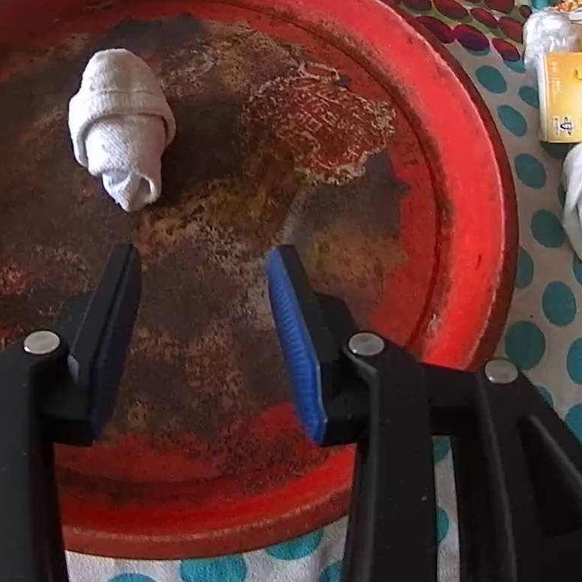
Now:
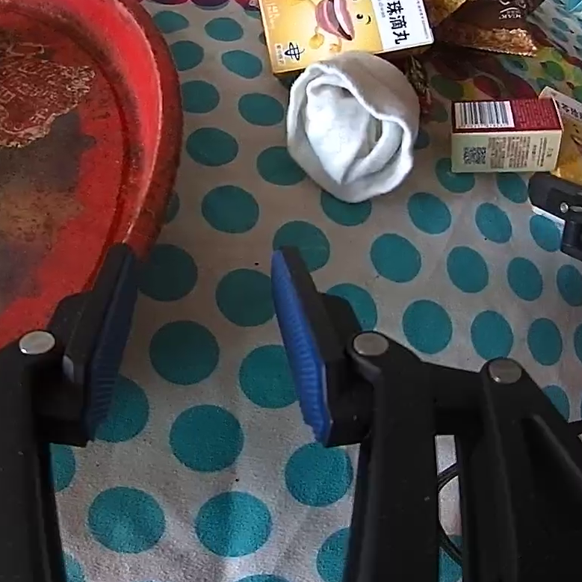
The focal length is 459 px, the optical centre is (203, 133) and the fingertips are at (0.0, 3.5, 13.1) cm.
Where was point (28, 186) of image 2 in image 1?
[355, 229]
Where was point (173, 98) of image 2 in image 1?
[506, 170]
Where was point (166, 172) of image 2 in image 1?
[512, 245]
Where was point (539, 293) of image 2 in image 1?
out of view
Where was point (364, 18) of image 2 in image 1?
out of view
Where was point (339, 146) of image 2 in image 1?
out of view
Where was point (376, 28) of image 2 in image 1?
out of view
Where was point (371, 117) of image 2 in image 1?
out of view
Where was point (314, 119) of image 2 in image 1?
out of view
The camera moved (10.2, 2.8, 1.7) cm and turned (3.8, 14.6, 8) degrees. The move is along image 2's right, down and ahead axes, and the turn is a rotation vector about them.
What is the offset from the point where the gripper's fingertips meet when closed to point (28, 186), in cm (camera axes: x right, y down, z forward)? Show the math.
Same point in image 1: (355, 229)
Lens distortion: too large to triangulate
Depth by eye ≈ 19.3 cm
Right of the camera ≈ -7.8 cm
Down from the camera ≈ 2.3 cm
Offset = (right, down, depth) − fingertips = (-7.8, 2.3, 19.3) − (0.0, 3.5, 13.1) = (-7.8, -1.2, 6.2) cm
Between the fingers? no
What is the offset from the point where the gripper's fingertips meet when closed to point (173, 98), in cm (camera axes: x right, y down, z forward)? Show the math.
Same point in image 1: (506, 170)
Lens distortion: too large to triangulate
Depth by eye ≈ 18.3 cm
Right of the camera = (x − centre x) × depth / focal length = (173 − 203) × 18.3 / 459 = -1.2 cm
Down from the camera = (y − centre y) × depth / focal length = (98 − 133) × 18.3 / 459 = -1.4 cm
Offset = (right, down, depth) − fingertips = (-1.2, -1.4, 18.3) − (0.0, 3.5, 13.1) = (-1.2, -4.9, 5.2) cm
Between the fingers? no
